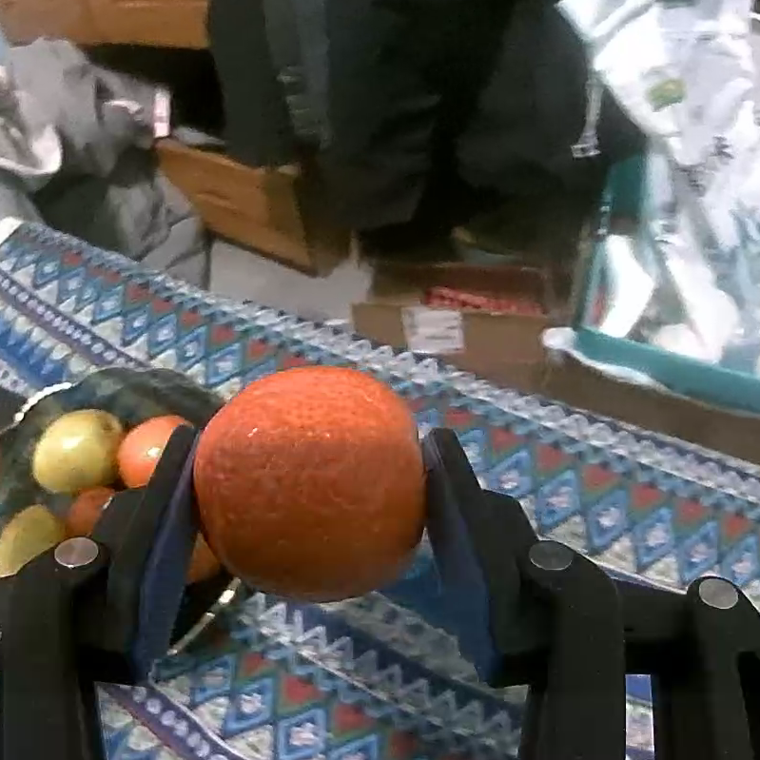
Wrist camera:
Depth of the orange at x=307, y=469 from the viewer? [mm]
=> 92 millimeters
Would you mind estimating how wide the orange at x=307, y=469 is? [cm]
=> 4.0 centimeters
